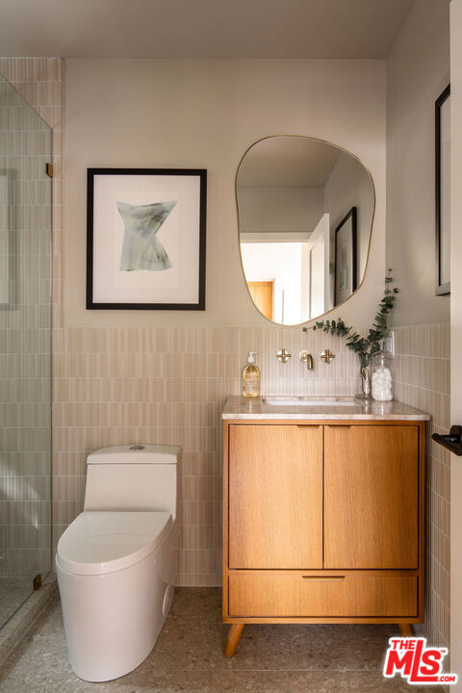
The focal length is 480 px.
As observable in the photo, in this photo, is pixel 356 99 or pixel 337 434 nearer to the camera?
pixel 337 434

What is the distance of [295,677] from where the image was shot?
5.29ft

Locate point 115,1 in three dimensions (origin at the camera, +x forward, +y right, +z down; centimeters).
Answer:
(182, -44, -131)

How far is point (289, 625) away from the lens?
192cm

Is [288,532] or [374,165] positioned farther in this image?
[374,165]

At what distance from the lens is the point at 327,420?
170cm

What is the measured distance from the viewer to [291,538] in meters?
1.70

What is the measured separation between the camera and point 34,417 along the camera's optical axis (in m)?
2.04

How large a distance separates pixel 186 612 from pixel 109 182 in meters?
1.91

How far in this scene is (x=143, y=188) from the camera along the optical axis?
2201mm

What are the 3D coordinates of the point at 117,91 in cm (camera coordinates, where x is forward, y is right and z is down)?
(220, -52, -117)

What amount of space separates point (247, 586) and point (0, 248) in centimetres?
152

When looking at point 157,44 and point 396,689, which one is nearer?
point 396,689

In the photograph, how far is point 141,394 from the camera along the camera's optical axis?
87.4 inches

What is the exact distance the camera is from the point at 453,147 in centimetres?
112

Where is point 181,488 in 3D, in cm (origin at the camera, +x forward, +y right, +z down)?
(220, -23, 65)

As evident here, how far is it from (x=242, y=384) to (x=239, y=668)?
43.0 inches

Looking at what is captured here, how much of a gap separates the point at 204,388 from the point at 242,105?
1.31 meters

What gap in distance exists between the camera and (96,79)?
2.20 meters

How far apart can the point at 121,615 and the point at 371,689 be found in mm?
849

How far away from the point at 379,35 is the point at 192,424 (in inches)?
73.5
